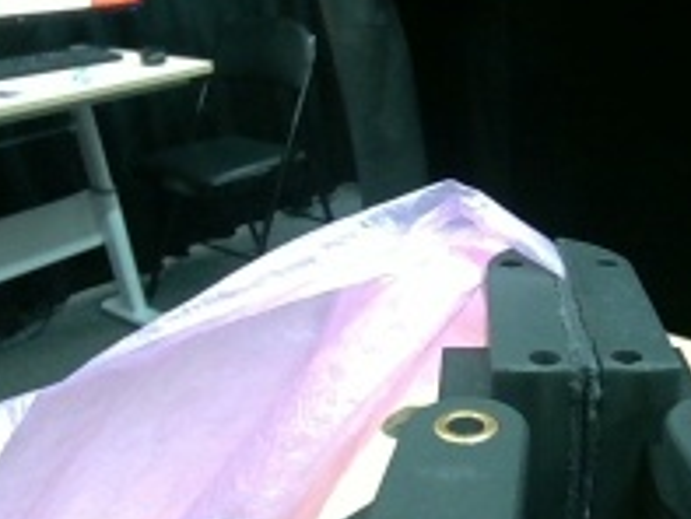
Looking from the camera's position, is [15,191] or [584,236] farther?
[15,191]

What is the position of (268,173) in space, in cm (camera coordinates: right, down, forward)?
(-20.1, -23.5, 219.8)

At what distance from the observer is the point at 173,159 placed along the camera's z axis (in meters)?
2.292

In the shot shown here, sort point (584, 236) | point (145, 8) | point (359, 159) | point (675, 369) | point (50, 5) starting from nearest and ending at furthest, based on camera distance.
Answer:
1. point (675, 369)
2. point (584, 236)
3. point (359, 159)
4. point (50, 5)
5. point (145, 8)

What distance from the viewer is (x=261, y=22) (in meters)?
2.387

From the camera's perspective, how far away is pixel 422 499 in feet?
0.207

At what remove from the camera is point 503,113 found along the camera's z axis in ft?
5.072

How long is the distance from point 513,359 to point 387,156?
1663mm

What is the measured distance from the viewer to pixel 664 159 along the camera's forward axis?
1.290 metres

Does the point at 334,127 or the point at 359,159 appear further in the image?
the point at 334,127

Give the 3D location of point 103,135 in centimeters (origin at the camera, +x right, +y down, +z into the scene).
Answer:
(-69.3, -36.2, 243.7)

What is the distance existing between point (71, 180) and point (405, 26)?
3.905 ft

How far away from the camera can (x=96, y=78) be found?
1.837 m

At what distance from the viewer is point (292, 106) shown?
2245mm

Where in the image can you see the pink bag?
(184, 440)

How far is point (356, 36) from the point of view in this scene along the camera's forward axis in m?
1.642

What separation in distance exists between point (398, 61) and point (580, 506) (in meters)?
1.635

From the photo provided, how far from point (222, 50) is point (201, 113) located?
0.247 metres
